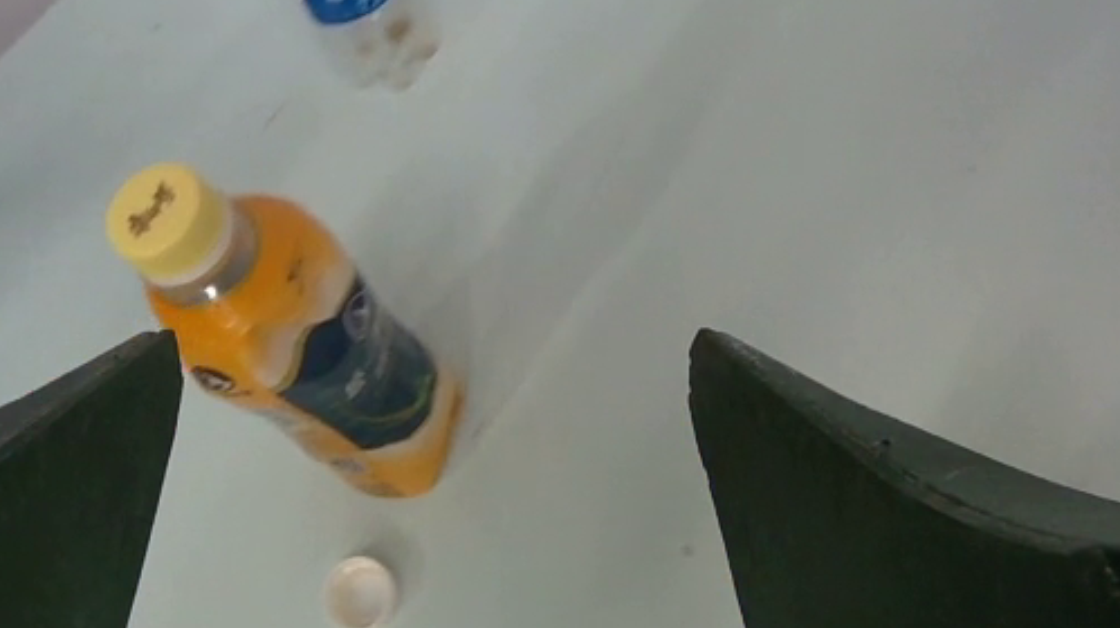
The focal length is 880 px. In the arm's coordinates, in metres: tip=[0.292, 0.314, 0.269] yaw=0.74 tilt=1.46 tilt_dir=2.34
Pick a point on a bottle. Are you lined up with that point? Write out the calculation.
Bottle: pixel (281, 330)
Spot straight below the gripper: (619, 610)
Offset right in the picture ≈ -0.071 m
Offset up in the picture ≈ 0.053 m
Picture right, in the arm's axes = (cos(yaw), sin(yaw)) = (cos(0.74), sin(0.74)) = (0.738, 0.674)
Picture up, in the arm's axes = (-sin(yaw), cos(yaw)) = (-0.674, 0.738)
Move = offset right * picture right + offset up * picture up = -0.071 * (0.738, 0.674) + 0.053 * (-0.674, 0.738) = (-0.088, -0.009) m
Goal = tip + move = (0.292, 0.314) + (-0.088, -0.009) = (0.204, 0.305) m
Distance to move = sqrt((-0.088)^2 + (-0.009)^2) = 0.088 m
Lined up (within 0.02 m)? 0.088 >= 0.02, so no
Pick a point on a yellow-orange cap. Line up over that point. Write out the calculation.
Yellow-orange cap: pixel (167, 223)
Spot straight below the gripper: (619, 610)
Offset right in the picture ≈ -0.082 m
Offset up in the picture ≈ 0.063 m
Picture right, in the arm's axes = (cos(yaw), sin(yaw)) = (cos(0.74), sin(0.74)) = (0.738, 0.674)
Picture up, in the arm's axes = (-sin(yaw), cos(yaw)) = (-0.674, 0.738)
Move = offset right * picture right + offset up * picture up = -0.082 * (0.738, 0.674) + 0.063 * (-0.674, 0.738) = (-0.103, -0.009) m
Goal = tip + move = (0.292, 0.314) + (-0.103, -0.009) = (0.189, 0.305) m
Distance to move = sqrt((-0.103)^2 + (-0.009)^2) = 0.103 m
Lined up to begin with (within 0.02 m)? 0.103 >= 0.02, so no
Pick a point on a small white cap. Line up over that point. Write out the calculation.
Small white cap: pixel (362, 593)
Spot straight below the gripper: (619, 610)
Offset right in the picture ≈ -0.110 m
Offset up in the picture ≈ 0.012 m
Picture right, in the arm's axes = (cos(yaw), sin(yaw)) = (cos(0.74), sin(0.74)) = (0.738, 0.674)
Picture up, in the arm's axes = (-sin(yaw), cos(yaw)) = (-0.674, 0.738)
Move = offset right * picture right + offset up * picture up = -0.110 * (0.738, 0.674) + 0.012 * (-0.674, 0.738) = (-0.089, -0.065) m
Goal = tip + move = (0.292, 0.314) + (-0.089, -0.065) = (0.203, 0.249) m
Distance to move = sqrt((-0.089)^2 + (-0.065)^2) = 0.110 m
Lined up to begin with (within 0.02 m)? 0.110 >= 0.02, so no
